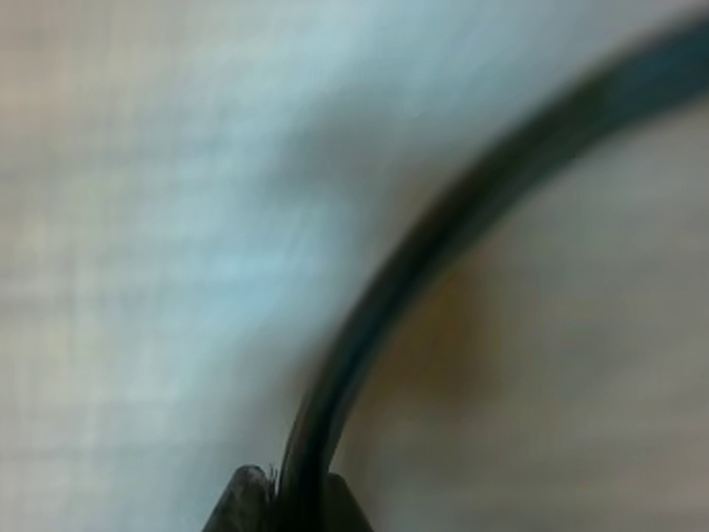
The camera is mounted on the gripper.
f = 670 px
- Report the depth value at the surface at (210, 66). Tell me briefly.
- Relative to the camera, the surface at (210, 66) sits at a depth of 0.107 metres.
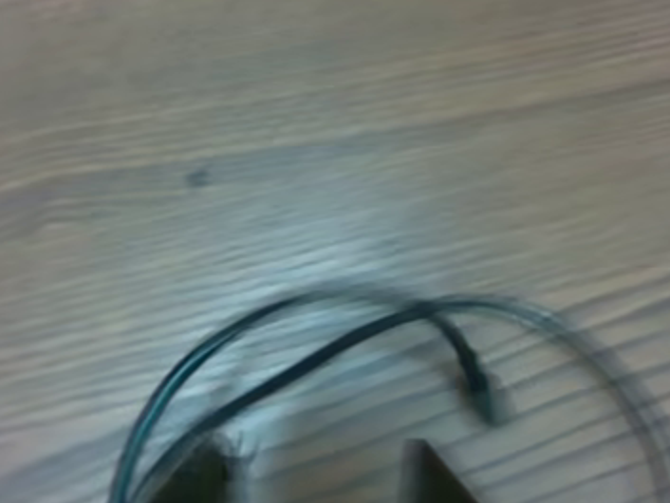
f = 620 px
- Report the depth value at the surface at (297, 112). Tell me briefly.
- Relative to the camera, the surface at (297, 112) sits at a depth of 0.263 metres.
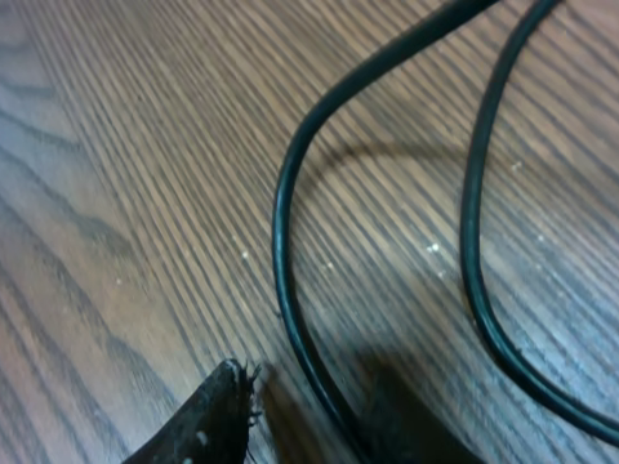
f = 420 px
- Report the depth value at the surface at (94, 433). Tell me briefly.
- Relative to the camera, the surface at (94, 433) sits at a depth of 0.114 metres.
